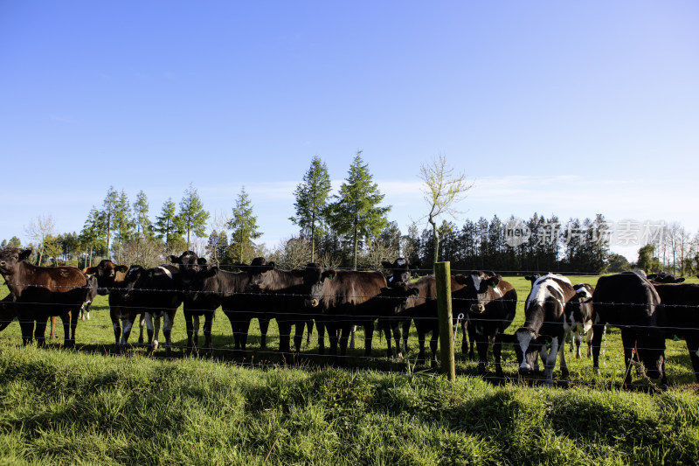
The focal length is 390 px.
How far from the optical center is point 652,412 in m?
4.10

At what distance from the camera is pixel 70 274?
31.8 feet

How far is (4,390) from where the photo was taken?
5395 millimetres

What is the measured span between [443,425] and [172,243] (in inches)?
1887

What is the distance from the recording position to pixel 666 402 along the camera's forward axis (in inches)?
168

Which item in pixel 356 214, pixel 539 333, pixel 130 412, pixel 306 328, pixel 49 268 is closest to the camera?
pixel 130 412

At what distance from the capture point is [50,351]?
21.3ft

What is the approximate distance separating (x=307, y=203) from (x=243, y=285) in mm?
36594

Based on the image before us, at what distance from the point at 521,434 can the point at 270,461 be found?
2.56 metres

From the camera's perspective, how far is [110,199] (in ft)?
174

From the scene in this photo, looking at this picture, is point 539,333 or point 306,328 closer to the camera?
point 539,333

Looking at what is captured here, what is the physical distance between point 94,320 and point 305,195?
3236cm

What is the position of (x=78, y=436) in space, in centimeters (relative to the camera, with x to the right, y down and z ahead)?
(-305, 229, 438)

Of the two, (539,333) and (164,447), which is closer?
(164,447)

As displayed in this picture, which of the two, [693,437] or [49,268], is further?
[49,268]

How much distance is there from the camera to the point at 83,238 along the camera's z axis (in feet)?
177

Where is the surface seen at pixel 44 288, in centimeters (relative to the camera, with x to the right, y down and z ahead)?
(-681, 125, 868)

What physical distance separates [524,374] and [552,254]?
71375 millimetres

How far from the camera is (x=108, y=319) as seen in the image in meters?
15.2

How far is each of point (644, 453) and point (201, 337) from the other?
34.1 feet

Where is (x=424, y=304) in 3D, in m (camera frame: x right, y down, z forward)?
(1.77, 1.70, 9.23)

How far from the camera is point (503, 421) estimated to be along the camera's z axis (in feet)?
13.7

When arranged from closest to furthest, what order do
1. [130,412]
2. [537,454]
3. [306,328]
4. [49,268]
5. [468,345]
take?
[537,454] → [130,412] → [49,268] → [468,345] → [306,328]
